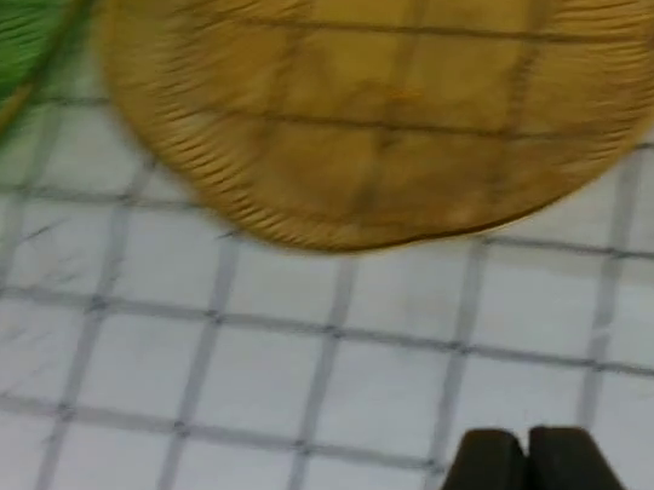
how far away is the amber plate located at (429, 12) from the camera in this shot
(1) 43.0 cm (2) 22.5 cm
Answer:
1
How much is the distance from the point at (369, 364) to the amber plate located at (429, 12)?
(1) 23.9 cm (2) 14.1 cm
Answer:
2
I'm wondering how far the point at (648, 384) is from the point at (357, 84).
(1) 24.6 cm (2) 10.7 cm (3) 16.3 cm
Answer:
3
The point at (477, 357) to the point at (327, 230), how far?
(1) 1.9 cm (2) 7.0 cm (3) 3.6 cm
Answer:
2
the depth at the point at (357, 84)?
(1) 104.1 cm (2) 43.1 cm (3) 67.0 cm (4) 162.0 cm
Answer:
2
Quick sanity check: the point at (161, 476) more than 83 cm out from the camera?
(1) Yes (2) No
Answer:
2
